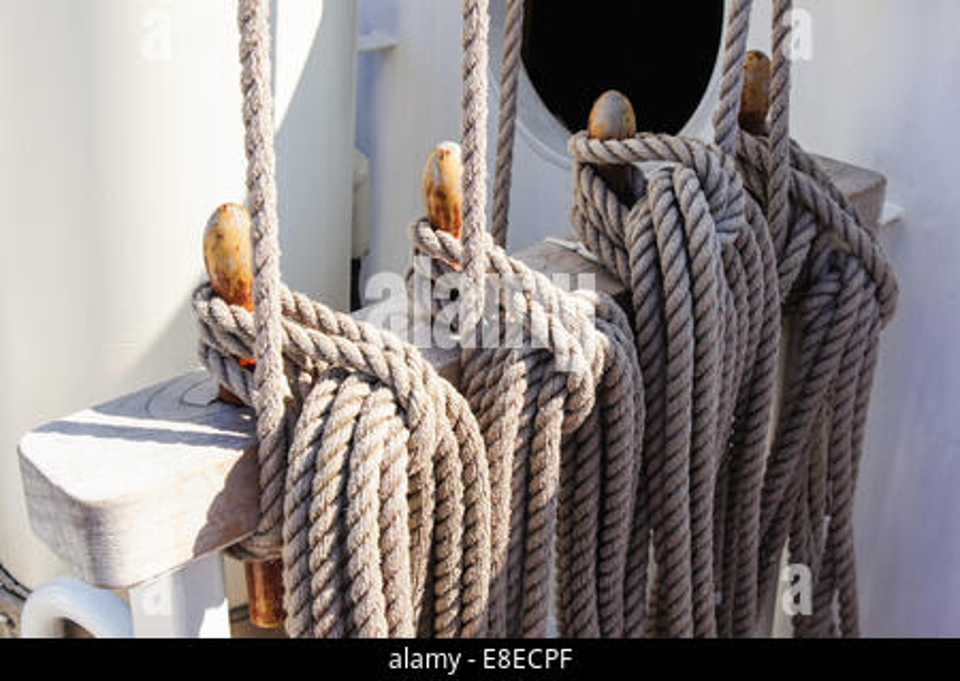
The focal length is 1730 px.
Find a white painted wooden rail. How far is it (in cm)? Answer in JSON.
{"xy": [205, 474], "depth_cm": 159.6}
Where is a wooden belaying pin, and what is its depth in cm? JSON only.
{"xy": [242, 293], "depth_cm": 165.9}
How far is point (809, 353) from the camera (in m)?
2.126
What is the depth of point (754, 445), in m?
2.084
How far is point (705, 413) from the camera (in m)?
1.906
